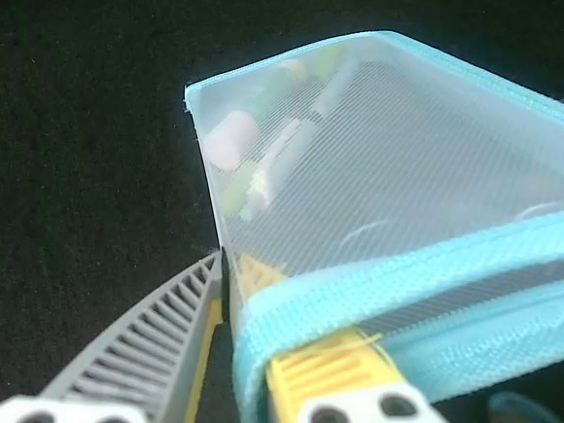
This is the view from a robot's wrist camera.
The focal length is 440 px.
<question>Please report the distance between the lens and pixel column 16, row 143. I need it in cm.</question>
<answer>27.7 cm.</answer>
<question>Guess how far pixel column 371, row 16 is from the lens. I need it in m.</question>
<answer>0.270 m.</answer>
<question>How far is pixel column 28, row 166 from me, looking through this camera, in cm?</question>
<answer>27.6 cm.</answer>
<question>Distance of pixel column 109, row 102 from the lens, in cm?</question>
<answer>27.5 cm.</answer>
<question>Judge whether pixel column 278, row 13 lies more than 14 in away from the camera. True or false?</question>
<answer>False.</answer>
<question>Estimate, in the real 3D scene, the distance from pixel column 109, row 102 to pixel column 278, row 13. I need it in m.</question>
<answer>0.119 m.</answer>
